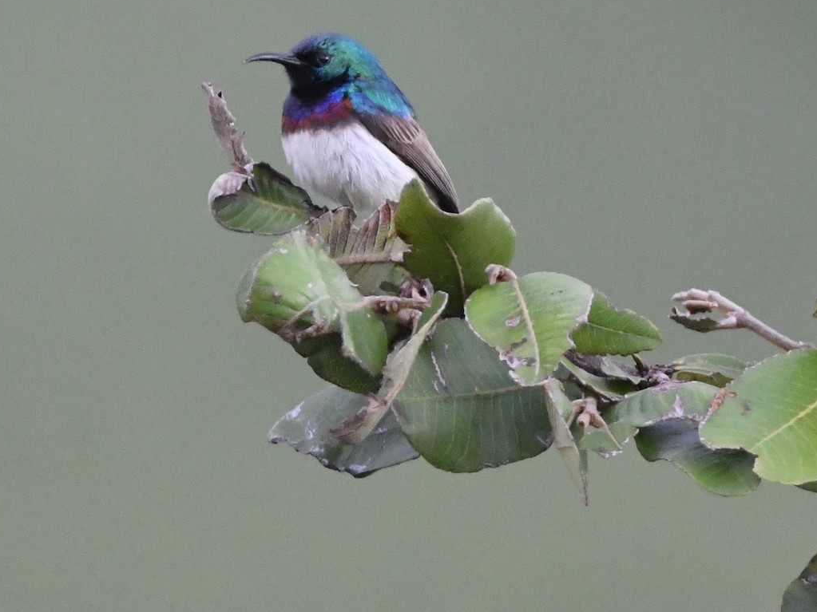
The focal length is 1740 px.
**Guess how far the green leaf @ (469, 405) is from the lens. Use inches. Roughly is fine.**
22 inches

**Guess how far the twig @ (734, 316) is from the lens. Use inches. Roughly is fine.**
23 inches

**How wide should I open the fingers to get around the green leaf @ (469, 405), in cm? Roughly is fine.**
5 centimetres

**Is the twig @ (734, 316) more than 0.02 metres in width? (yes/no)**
no

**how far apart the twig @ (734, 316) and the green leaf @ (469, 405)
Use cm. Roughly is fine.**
10 centimetres

